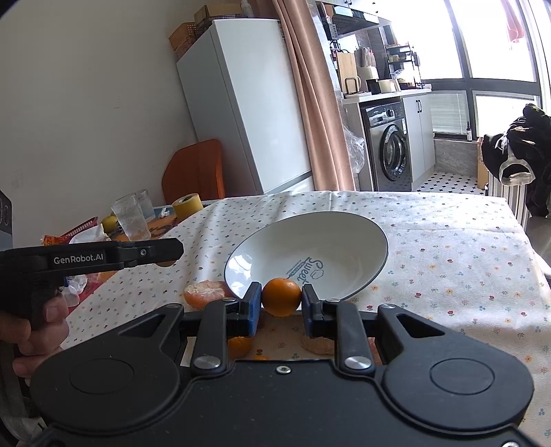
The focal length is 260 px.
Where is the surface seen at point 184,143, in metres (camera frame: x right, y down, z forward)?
(-0.594, -0.500, 1.412)

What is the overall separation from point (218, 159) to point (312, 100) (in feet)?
1.833

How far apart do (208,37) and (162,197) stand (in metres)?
0.927

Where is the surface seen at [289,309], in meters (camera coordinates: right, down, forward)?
(0.003, 0.044, 0.130)

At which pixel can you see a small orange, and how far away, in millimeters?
(281, 297), 130 millimeters

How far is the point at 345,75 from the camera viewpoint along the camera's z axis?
4.894 feet

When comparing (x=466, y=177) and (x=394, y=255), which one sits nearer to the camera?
(x=394, y=255)

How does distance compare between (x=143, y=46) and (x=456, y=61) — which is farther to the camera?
(x=456, y=61)

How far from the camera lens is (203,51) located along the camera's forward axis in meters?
0.978

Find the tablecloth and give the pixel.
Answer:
(448, 248)

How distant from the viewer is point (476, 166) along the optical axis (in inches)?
77.64

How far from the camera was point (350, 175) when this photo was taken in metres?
1.410

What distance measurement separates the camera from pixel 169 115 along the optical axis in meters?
1.307

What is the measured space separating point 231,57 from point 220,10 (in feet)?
1.127

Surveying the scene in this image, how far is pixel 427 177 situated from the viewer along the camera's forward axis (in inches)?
89.26

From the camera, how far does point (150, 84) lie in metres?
1.182

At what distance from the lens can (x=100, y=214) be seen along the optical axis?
45.56 inches

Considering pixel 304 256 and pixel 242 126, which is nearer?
pixel 304 256

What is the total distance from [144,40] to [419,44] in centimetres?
256.3

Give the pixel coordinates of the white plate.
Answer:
(348, 237)
